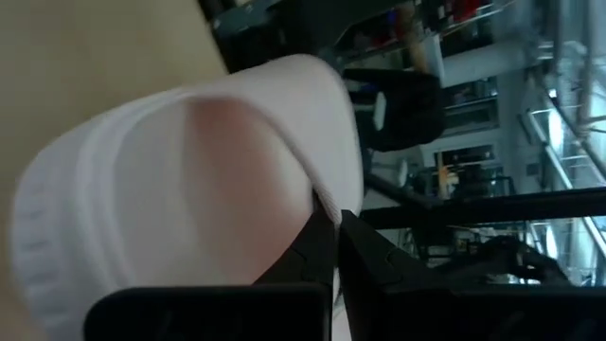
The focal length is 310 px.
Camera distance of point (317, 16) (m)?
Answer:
0.413
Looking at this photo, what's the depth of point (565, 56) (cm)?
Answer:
383.0
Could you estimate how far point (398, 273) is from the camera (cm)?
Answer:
6.2
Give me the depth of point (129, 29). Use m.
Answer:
0.327
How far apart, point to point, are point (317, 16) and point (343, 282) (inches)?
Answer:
16.0
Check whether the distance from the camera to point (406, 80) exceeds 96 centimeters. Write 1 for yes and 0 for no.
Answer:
1
